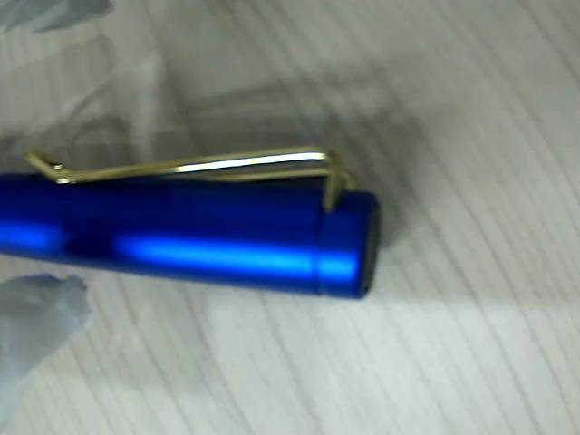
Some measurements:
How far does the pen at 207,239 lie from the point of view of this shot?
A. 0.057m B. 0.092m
A
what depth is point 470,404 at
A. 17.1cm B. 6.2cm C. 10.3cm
B
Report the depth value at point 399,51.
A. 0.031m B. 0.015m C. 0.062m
C
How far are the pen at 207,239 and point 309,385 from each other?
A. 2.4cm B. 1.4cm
A
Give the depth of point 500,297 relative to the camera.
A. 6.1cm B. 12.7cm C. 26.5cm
A
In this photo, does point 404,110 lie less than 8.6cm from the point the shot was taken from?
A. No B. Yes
B
